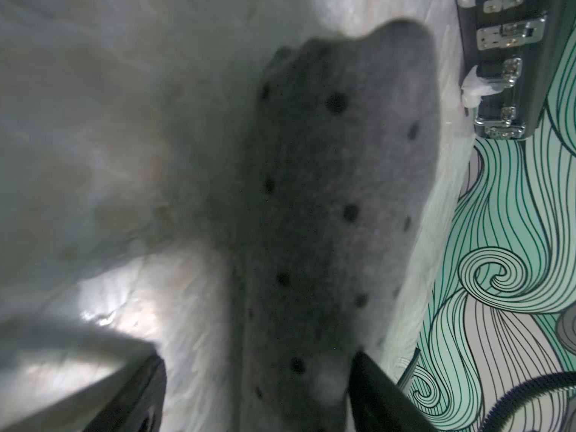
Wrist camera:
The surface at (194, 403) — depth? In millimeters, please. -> 113
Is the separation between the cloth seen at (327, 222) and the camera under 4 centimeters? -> No.
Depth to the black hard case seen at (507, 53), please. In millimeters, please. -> 261
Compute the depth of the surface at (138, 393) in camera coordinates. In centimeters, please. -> 6.7
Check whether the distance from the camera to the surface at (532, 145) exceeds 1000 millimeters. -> No.
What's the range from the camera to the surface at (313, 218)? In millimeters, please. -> 74
